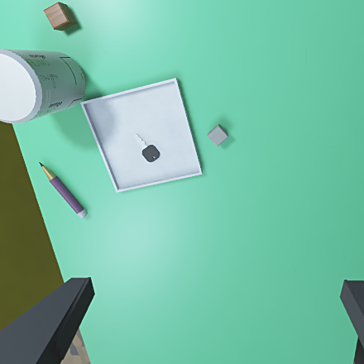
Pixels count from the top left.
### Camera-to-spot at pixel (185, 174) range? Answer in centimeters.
43.3 centimetres

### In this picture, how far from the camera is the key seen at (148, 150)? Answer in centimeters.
42.7 centimetres

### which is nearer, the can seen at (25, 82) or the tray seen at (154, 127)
The can

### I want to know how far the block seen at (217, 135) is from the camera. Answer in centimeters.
39.2 centimetres

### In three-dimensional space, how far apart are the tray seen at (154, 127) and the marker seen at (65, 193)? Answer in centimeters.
17.7 centimetres

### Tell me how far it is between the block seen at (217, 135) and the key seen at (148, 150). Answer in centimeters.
10.6 centimetres

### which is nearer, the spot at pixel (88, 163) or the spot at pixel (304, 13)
The spot at pixel (304, 13)

